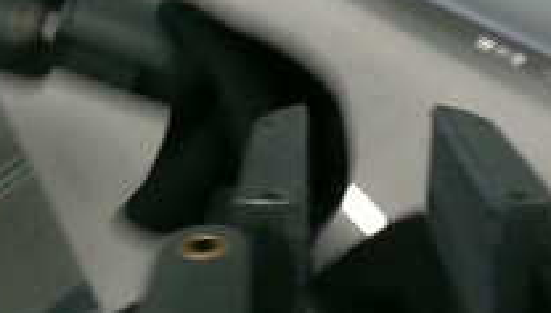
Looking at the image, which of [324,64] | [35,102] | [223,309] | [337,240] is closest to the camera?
[223,309]

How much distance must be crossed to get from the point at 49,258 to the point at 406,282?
0.144 meters

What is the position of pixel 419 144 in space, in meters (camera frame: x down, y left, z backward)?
(-0.004, -0.051, -0.198)

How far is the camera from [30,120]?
0.929 feet

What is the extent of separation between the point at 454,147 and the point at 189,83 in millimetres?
69

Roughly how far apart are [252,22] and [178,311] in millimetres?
227

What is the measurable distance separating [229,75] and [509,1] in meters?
0.128

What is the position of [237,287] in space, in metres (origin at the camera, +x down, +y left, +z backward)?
(0.014, 0.004, -0.064)

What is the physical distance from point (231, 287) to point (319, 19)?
20.9 cm

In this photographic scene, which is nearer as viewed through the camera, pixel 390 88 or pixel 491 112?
pixel 491 112

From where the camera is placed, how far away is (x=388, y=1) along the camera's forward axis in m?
0.248

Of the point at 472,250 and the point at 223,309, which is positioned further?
the point at 472,250

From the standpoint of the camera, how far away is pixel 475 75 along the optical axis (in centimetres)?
20.8

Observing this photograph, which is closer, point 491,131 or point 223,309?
point 223,309

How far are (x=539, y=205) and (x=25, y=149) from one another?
0.817ft

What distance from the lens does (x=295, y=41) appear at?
0.834 feet

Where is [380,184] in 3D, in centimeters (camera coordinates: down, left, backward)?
(0.9, -3.6, -19.4)

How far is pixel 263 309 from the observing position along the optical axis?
0.078 m

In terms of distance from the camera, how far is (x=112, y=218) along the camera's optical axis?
0.227 metres

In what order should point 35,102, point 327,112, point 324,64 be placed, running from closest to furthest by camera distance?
point 327,112 → point 324,64 → point 35,102

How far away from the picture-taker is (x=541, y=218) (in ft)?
0.233

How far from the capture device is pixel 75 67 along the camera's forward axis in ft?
0.483

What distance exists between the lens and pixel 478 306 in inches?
3.16
